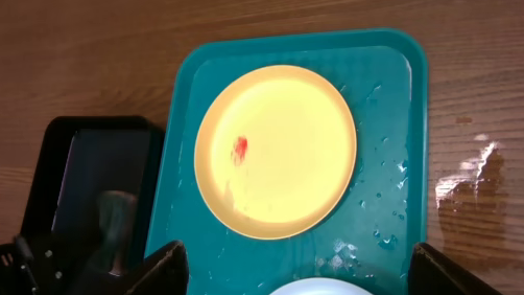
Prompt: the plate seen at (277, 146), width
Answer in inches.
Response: About 7.4 in across.

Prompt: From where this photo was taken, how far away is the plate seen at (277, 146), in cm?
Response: 37.5 cm, roughly.

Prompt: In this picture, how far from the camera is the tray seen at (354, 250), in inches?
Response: 12.8 in or so.

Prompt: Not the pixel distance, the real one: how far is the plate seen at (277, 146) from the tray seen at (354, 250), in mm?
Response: approx 134 mm

